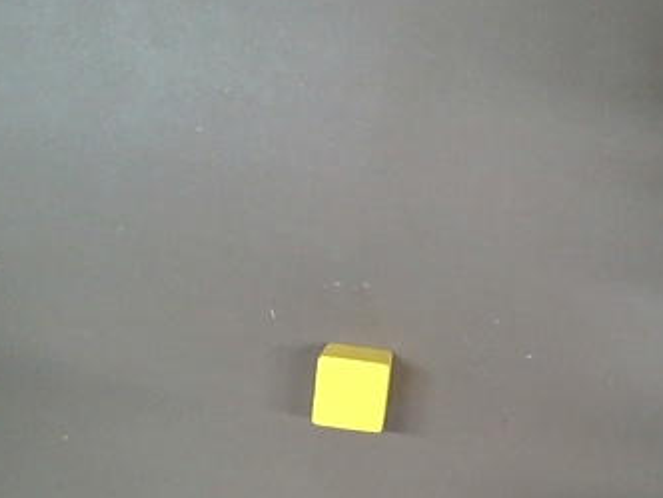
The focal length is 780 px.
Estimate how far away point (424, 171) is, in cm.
55.2
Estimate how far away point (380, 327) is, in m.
0.572
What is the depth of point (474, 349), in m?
0.571
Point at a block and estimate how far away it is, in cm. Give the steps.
Location: (350, 389)
Edge pixels: (347, 431), (356, 347)
Size in the image = √((356 - 347)² + (431 - 347)²) = 84 px
True size ≈ 5.9 cm
Depth = focal length × true size / size in the image = 780 × 5.9 / 84 = 54.8 cm
